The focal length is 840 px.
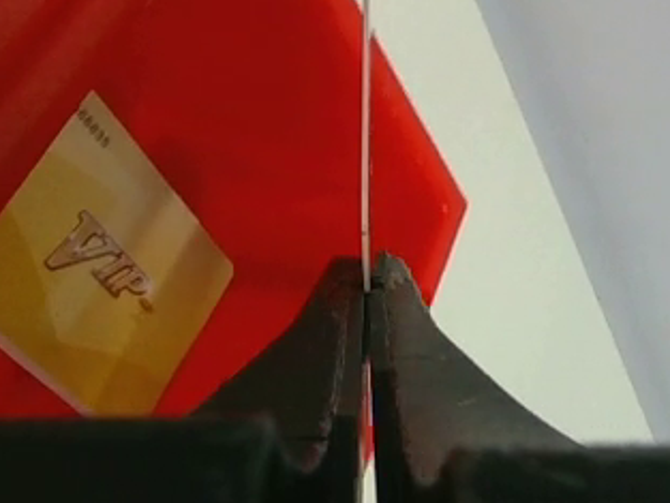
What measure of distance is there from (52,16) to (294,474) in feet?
0.308

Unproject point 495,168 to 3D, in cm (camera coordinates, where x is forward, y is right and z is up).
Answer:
(43.1, 8.3, 4.4)

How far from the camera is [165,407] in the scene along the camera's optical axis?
0.215 meters

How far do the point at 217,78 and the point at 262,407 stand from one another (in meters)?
0.133

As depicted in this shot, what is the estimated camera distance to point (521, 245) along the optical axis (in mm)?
462

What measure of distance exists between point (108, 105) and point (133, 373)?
6.6cm

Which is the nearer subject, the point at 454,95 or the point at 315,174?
the point at 315,174

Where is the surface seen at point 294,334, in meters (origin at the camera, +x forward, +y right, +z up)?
(0.106, -0.005, -0.010)

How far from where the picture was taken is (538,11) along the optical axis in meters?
0.424

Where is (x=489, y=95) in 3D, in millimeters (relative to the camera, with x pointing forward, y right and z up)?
(421, 79, 80)

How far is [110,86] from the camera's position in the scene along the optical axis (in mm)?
201

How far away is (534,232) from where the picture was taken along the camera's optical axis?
0.476 metres

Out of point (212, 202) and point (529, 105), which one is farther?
point (529, 105)

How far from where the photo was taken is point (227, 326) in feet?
0.741

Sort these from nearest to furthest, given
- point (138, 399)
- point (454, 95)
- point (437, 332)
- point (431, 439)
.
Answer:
point (431, 439) → point (437, 332) → point (138, 399) → point (454, 95)

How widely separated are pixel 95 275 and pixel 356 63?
0.079 meters

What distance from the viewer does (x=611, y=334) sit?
0.607 meters

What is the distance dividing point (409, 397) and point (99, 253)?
0.132m

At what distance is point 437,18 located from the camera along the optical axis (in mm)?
374

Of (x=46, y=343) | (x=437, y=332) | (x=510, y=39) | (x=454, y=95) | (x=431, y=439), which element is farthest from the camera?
(x=510, y=39)

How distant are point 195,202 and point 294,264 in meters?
0.031

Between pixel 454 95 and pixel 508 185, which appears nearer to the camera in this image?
pixel 454 95

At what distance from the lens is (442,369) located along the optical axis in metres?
0.094
